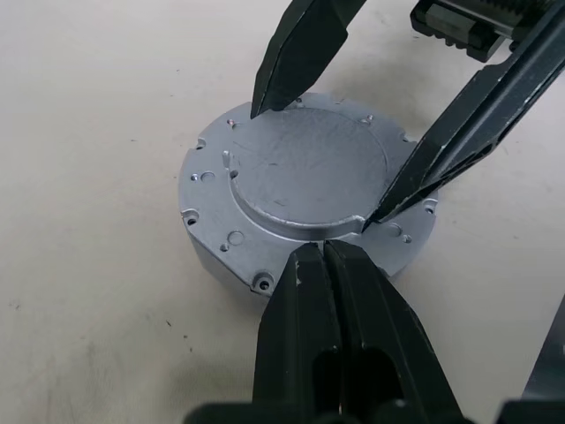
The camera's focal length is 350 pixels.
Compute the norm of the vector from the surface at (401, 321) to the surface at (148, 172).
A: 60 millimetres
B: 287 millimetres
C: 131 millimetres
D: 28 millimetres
C: 131 millimetres
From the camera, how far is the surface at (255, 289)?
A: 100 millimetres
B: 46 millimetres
A: 100 millimetres
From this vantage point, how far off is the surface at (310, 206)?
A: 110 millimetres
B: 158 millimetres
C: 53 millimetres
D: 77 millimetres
A: 110 millimetres
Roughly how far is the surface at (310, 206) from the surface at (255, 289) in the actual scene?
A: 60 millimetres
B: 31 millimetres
B: 31 millimetres
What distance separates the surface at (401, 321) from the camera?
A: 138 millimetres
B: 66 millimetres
B: 66 millimetres
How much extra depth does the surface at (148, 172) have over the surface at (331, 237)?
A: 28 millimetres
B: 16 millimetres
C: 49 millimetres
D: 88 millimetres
C: 49 millimetres
